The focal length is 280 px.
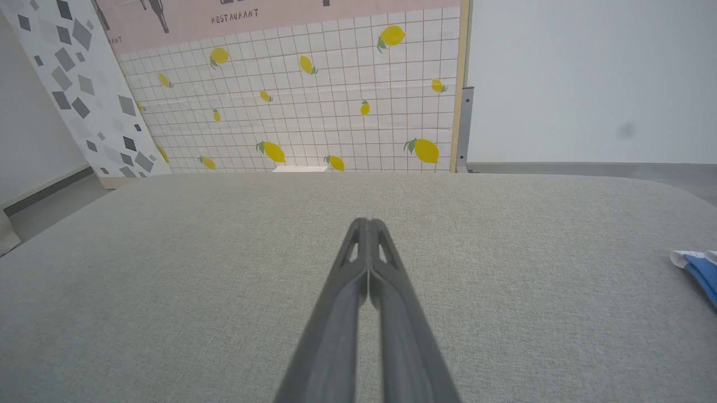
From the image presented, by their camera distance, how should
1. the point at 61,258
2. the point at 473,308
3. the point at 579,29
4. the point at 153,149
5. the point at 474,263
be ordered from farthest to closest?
the point at 153,149
the point at 579,29
the point at 61,258
the point at 474,263
the point at 473,308

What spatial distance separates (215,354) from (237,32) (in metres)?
0.970

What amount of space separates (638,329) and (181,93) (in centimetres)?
132.7

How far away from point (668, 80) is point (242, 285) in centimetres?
132.4

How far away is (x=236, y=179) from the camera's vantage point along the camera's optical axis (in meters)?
0.519

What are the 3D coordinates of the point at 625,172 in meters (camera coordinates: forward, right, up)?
(1.008, 0.994, 0.109)

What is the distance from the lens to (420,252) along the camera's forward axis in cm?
29.9

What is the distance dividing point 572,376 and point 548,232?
0.163 metres

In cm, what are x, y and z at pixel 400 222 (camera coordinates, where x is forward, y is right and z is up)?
(34.7, 5.1, -2.7)

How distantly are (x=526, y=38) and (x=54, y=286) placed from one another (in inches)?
48.53

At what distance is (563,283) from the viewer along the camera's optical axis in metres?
0.248

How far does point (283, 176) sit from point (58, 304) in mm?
340

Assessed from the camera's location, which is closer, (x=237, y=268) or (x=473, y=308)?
(x=473, y=308)

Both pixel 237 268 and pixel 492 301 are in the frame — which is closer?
pixel 492 301

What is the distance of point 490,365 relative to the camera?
0.647 ft

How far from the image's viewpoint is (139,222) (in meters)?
0.419

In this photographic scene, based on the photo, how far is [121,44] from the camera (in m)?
0.986

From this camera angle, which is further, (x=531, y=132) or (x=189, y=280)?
(x=531, y=132)

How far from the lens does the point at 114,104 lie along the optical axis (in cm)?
113.9

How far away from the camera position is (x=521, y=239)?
0.300 metres

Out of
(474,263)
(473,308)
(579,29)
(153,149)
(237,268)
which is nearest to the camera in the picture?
(473,308)

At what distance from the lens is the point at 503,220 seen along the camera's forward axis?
333mm

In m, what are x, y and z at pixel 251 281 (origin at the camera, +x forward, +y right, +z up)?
(0.290, -0.113, -0.085)
